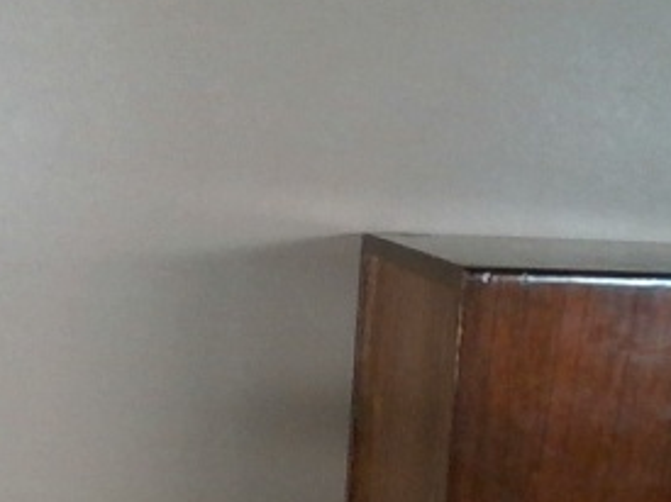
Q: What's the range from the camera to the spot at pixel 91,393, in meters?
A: about 0.588 meters
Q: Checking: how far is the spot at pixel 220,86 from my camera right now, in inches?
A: about 23.2 inches
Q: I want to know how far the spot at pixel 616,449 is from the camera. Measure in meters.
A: about 0.414 meters
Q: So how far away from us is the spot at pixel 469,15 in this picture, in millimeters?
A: about 611 millimeters
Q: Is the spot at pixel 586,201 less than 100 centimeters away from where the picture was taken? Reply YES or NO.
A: YES
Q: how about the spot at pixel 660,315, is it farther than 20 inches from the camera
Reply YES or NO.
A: NO
